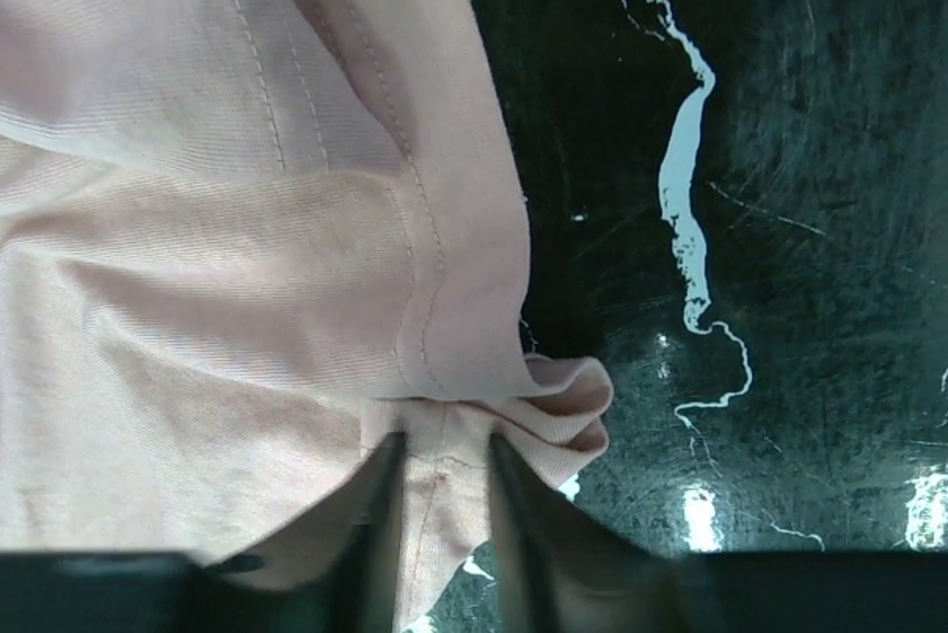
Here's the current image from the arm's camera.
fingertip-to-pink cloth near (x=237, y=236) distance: 6.7 centimetres
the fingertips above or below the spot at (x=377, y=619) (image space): above
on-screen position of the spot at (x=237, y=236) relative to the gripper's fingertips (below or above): above
